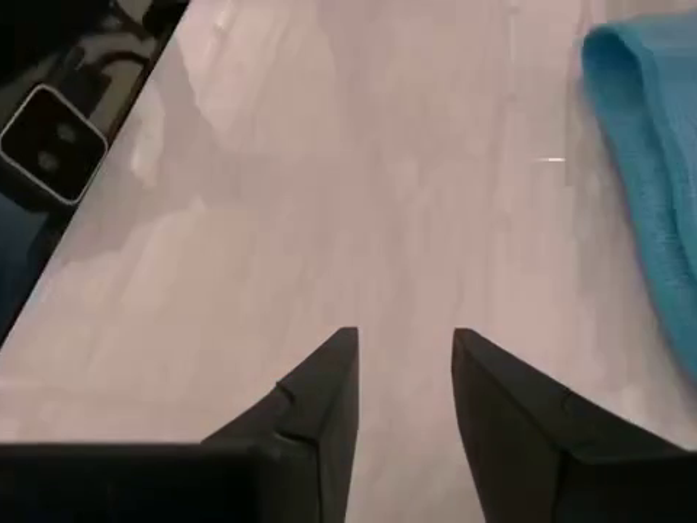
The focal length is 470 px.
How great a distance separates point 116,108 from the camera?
275 millimetres

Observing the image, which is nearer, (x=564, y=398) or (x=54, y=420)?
(x=564, y=398)

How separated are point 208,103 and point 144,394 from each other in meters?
0.16

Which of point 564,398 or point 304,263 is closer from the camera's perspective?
point 564,398

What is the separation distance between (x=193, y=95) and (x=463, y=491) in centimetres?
24.5

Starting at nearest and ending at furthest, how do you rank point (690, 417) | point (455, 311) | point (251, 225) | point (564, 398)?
point (564, 398)
point (690, 417)
point (455, 311)
point (251, 225)

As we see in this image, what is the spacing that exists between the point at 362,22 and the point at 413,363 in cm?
20.4

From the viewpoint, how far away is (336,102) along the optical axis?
9.48 inches

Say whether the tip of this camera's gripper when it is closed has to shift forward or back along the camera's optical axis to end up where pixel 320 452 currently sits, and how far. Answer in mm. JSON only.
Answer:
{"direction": "back", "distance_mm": 52}

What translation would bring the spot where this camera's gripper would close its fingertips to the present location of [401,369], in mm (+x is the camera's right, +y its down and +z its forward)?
(4, 19, 55)

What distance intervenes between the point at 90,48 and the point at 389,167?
0.657 feet

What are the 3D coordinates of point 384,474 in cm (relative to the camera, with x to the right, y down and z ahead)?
(1.1, 6.8, 14.8)

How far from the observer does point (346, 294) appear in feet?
0.60

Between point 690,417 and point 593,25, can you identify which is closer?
point 690,417

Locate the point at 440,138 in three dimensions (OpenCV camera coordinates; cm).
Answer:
(4.2, -5.6, 21.1)

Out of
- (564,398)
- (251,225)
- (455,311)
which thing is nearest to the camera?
(564,398)

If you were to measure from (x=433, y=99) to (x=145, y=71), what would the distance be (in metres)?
0.18

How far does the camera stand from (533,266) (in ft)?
0.56

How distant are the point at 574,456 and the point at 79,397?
0.643 feet

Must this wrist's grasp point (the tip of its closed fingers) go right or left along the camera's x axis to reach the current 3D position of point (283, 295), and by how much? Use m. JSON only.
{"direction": "left", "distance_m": 0.041}

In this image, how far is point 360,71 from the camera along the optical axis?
248 millimetres

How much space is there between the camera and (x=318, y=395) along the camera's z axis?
70 millimetres

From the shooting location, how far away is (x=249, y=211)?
0.22 metres

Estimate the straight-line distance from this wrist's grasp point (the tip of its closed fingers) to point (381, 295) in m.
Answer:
0.07

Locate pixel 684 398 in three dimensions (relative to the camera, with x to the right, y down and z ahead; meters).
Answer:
(0.102, 0.041, 0.136)

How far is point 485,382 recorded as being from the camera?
81 millimetres

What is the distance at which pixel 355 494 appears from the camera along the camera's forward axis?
5.81 inches
